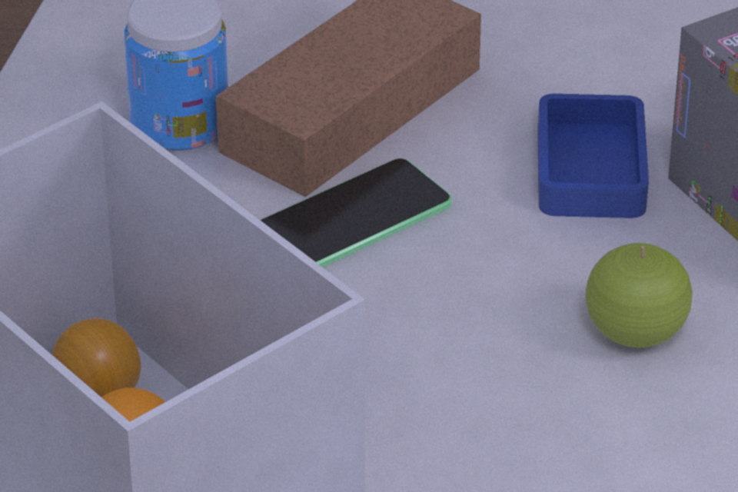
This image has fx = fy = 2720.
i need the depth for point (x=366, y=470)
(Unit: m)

2.03

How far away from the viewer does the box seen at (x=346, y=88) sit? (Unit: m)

2.30

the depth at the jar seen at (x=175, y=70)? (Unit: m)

2.27

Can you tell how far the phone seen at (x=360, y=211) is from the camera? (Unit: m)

2.26

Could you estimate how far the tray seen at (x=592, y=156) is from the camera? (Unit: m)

2.32

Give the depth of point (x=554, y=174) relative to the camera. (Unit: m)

2.30

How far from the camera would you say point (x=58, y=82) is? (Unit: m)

2.41

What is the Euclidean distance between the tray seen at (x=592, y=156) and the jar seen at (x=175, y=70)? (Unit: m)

0.36

